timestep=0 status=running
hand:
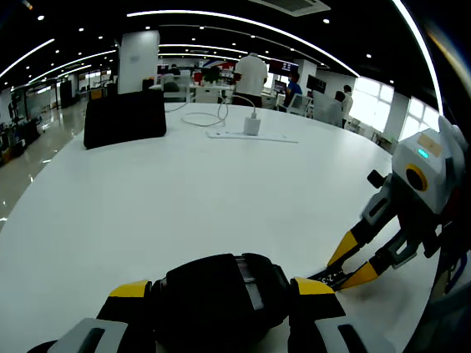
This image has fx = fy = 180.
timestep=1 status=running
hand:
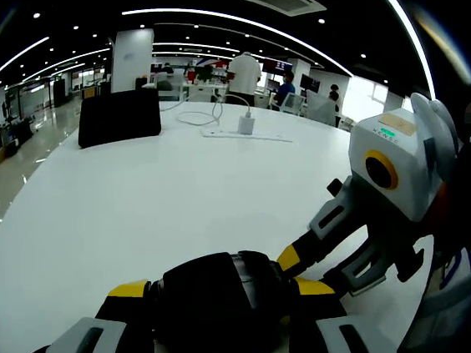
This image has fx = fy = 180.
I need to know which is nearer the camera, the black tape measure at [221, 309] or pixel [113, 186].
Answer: The black tape measure at [221, 309]
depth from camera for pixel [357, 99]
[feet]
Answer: ~15 ft
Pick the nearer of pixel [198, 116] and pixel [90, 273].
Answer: Pixel [90, 273]
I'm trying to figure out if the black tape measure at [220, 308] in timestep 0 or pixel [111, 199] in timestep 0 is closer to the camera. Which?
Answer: The black tape measure at [220, 308] in timestep 0
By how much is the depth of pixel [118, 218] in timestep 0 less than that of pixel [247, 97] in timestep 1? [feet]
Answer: 9 ft
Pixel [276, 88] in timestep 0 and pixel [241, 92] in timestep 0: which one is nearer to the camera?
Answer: Pixel [241, 92] in timestep 0
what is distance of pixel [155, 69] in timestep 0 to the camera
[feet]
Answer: ~14 ft
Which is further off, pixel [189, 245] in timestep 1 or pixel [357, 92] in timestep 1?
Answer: Pixel [357, 92] in timestep 1
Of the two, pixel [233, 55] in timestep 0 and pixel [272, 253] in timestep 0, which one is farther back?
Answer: Pixel [233, 55] in timestep 0
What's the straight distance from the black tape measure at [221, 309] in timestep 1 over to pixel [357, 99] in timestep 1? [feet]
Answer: ~21 ft
